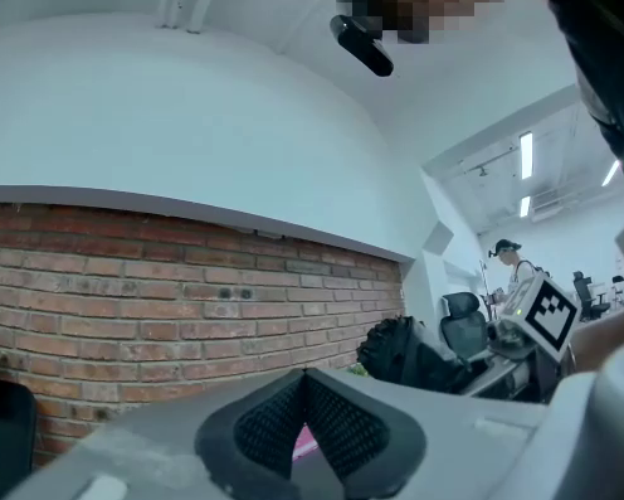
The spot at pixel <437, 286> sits 114 centimetres from the camera.
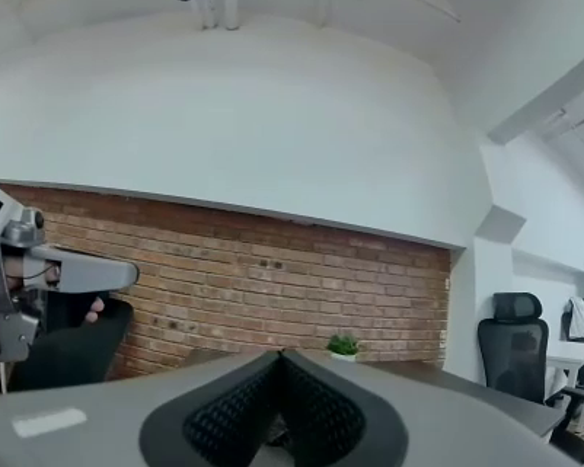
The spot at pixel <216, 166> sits 96 centimetres from the camera.
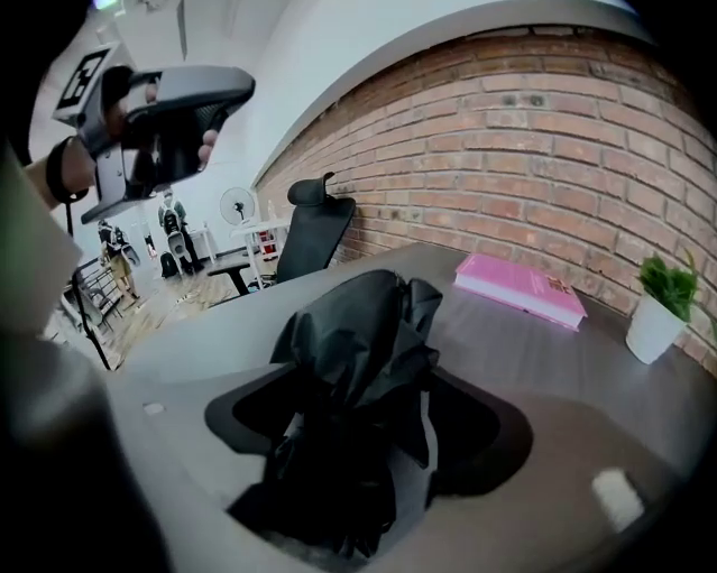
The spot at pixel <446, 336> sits 18 centimetres from the camera.
